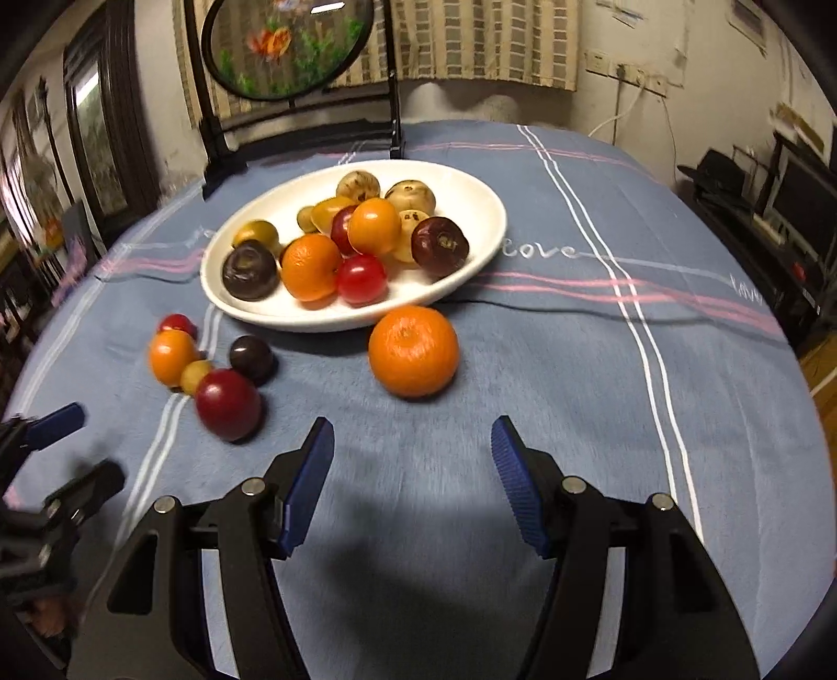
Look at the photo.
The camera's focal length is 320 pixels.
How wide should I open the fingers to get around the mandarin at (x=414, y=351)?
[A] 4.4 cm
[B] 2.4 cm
[A] 4.4 cm
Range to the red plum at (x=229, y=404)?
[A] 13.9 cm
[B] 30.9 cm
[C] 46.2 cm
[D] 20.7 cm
[A] 13.9 cm
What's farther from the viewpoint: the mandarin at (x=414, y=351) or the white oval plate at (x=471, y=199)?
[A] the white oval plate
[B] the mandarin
[A] the white oval plate
